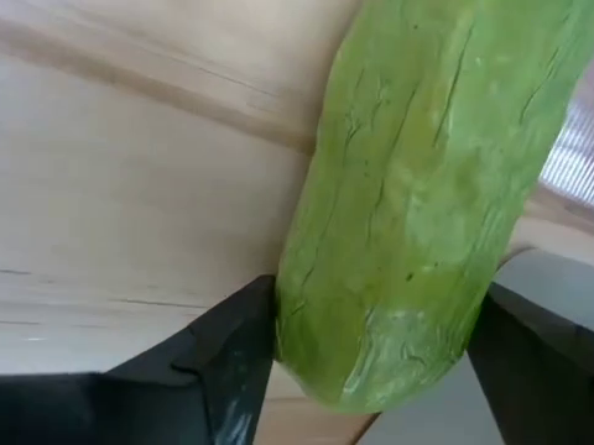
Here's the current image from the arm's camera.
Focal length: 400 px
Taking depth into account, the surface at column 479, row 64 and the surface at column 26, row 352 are 0.115 metres apart.
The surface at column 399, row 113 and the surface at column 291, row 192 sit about 0.041 metres from each other.
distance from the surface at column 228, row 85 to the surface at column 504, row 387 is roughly 0.087 metres
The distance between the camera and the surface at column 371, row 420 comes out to 0.155 metres.
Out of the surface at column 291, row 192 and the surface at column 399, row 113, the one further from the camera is the surface at column 291, row 192.
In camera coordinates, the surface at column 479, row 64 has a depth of 0.068 metres.
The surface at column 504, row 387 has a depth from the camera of 0.078 metres.
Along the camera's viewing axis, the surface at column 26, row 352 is 0.098 metres out.
